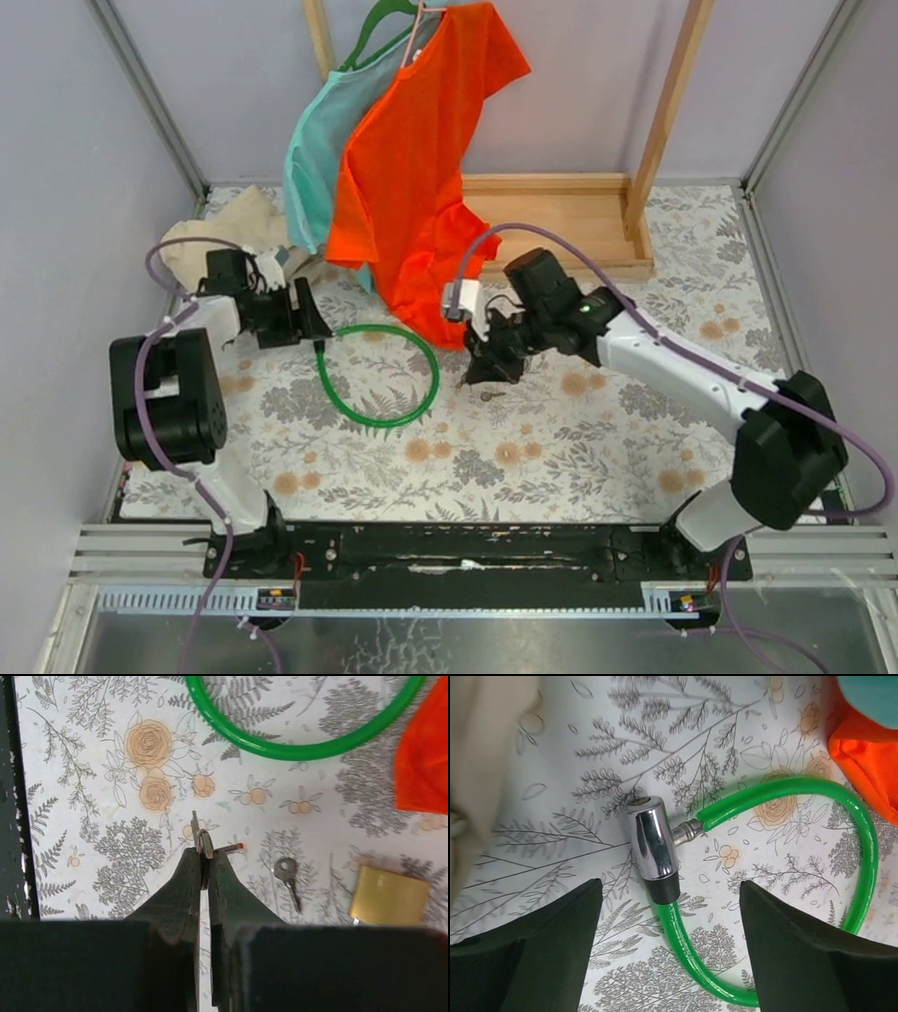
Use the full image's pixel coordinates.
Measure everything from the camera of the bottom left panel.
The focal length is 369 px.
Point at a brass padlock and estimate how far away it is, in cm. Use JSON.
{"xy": [389, 896], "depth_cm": 25.6}
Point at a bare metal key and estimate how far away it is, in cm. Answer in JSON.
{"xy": [287, 877], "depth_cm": 28.3}
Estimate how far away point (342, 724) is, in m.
0.28
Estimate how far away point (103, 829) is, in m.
0.30
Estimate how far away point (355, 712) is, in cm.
27.8
